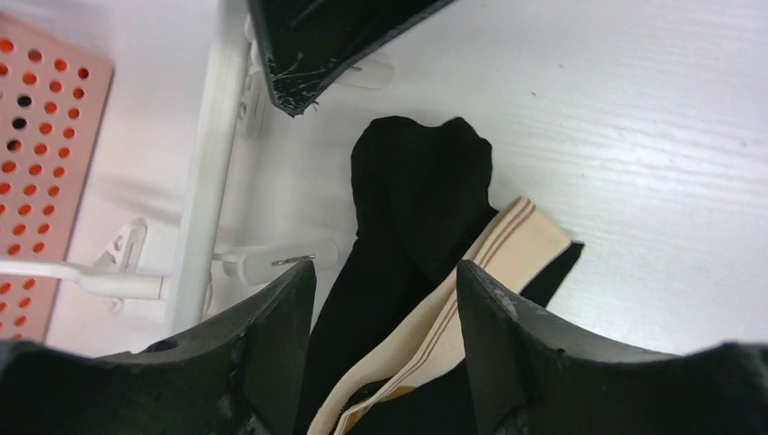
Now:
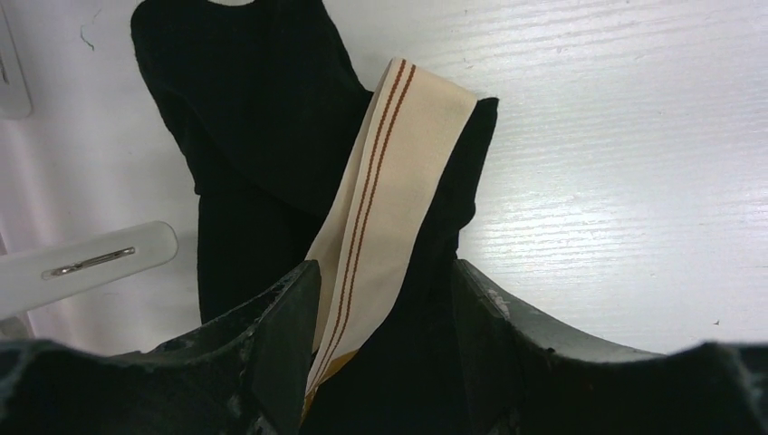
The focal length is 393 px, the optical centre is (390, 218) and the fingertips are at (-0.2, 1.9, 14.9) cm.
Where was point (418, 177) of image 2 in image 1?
[514, 276]
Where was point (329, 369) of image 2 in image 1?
[392, 393]
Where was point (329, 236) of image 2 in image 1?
[433, 300]
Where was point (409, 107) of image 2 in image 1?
[522, 231]
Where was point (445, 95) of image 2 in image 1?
[549, 231]
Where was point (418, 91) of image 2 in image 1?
[532, 224]
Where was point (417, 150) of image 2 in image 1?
[518, 259]
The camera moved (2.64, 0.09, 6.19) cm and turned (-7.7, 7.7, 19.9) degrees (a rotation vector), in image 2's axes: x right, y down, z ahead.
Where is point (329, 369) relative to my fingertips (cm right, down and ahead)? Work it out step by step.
Same point in image 1: (392, 393)
Lens distortion: small
With the camera's turn undone = (392, 393) rotated by (7.7, -7.7, -19.9) degrees = (389, 332)
Shift in x = 389 - 329 = 60 px
Pixels from centre = 389 - 390 = -1 px
Depth = (focal length × move right - pixels from centre × move ahead) / shift = (393 × 2.64 - (-1) × 6.19) / 60 = (1037.52 - (-6.19)) / 60 = 1043.71 / 60 = 17.4 cm
Right of the camera = (x - centre x) × depth / focal length = (329 - 390) × 17.4 / 393 = -2.7 cm
Down from the camera = (y - centre y) × depth / focal length = (369 - 218) × 17.4 / 393 = 6.7 cm
From the fingertips = (right, down, depth) - fingertips = (-2.7, 6.7, 17.4) - (-0.2, 1.9, 14.9) = (-2.5, 4.8, 2.5) cm
Would closing now pinch that exact spot? no
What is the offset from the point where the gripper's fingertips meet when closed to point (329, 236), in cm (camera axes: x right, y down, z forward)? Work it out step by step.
Same point in image 1: (433, 300)
Lens distortion: small
With the camera's turn undone = (433, 300) rotated by (7.7, -7.7, -19.9) degrees = (396, 237)
Shift in x = 396 - 329 = 67 px
Pixels from centre = 396 - 390 = 6 px
Depth = (focal length × move right - pixels from centre × move ahead) / shift = (393 × 2.64 - 6 × 6.19) / 67 = (1037.52 - 37.14) / 67 = 1000.38 / 67 = 14.9 cm
Right of the camera = (x - centre x) × depth / focal length = (329 - 390) × 14.9 / 393 = -2.3 cm
Down from the camera = (y - centre y) × depth / focal length = (236 - 218) × 14.9 / 393 = 0.7 cm
From the fingertips = (right, down, depth) - fingertips = (-2.3, 0.7, 14.9) - (-0.2, 1.9, 14.9) = (-2.1, -1.2, 0.0) cm
Would closing now pinch that exact spot? maybe
